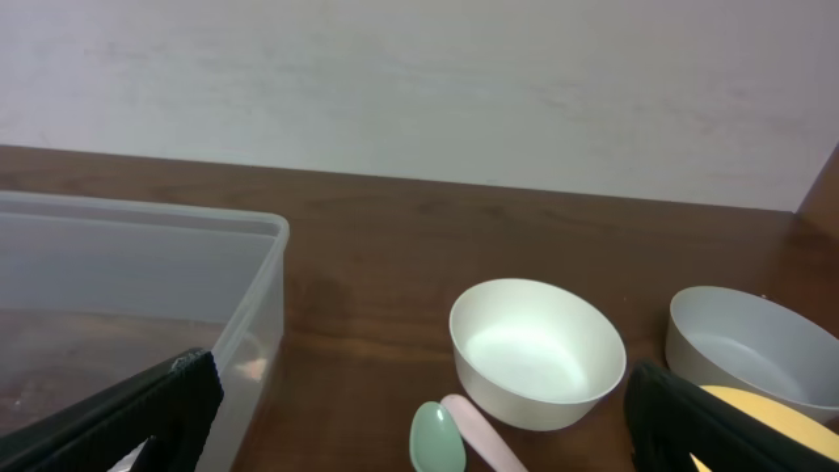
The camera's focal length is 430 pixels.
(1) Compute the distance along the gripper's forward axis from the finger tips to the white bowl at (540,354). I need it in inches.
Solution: Approximately 7.8 inches.
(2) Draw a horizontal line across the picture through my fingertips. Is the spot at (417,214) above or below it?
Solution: Above.
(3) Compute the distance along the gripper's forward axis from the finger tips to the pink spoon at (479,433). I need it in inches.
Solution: Approximately 4.8 inches.
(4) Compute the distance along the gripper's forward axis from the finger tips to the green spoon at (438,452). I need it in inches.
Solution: Approximately 4.2 inches.
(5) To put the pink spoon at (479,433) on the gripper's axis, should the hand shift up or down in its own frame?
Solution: Down.
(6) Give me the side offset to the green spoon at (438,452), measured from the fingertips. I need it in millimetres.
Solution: Right 13 millimetres.
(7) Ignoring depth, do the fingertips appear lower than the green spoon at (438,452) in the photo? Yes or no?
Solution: No.
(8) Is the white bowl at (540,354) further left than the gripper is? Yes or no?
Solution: No.
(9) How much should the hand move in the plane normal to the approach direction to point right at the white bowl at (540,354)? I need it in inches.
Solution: Right 3.9 inches, down 6.2 inches.
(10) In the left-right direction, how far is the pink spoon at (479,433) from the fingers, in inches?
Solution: Right 1.6 inches.
